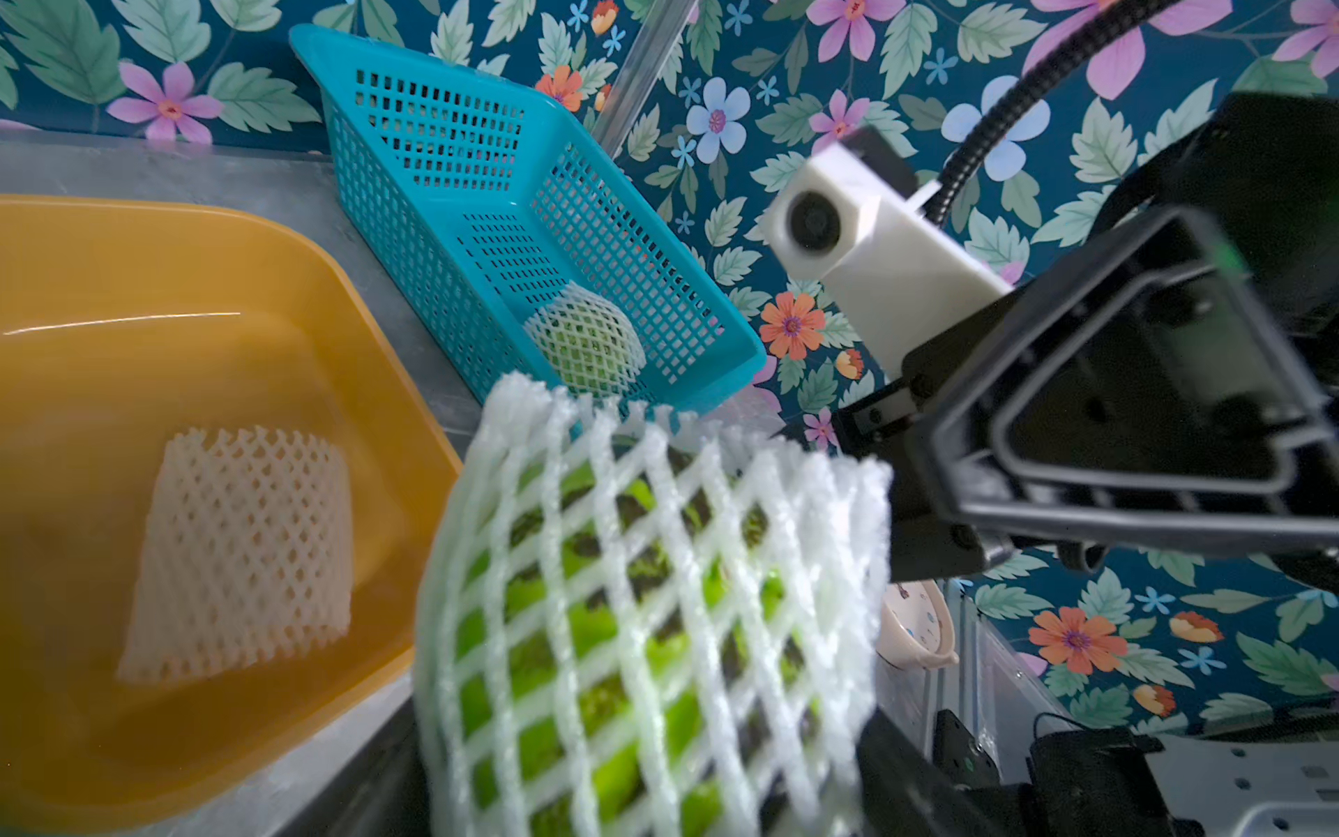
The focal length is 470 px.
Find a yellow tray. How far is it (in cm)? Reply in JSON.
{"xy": [178, 318], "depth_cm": 26.3}
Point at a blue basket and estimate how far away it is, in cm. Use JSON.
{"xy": [490, 204], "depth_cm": 50.4}
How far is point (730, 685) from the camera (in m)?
0.058
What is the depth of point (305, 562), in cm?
20.8
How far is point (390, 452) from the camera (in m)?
0.265
